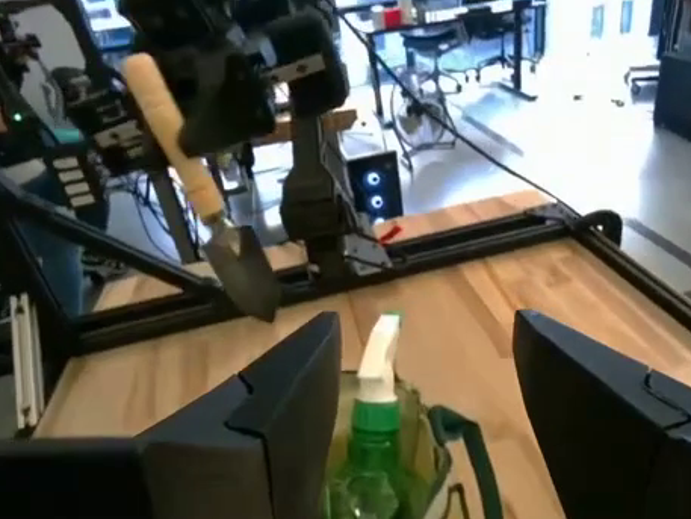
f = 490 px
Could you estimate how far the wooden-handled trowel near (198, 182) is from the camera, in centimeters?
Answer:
28.6 cm.
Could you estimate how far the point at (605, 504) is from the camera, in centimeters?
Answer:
7.0 cm.
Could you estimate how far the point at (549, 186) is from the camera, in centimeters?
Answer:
271.0 cm.
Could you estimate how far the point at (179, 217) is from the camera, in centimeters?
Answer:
173.9 cm.
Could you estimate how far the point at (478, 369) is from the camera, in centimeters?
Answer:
52.8 cm.
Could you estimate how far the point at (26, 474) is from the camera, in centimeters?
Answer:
3.6 cm.
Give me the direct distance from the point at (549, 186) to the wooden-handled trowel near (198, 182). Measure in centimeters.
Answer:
275.2 cm.
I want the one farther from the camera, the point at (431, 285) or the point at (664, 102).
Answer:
The point at (664, 102).
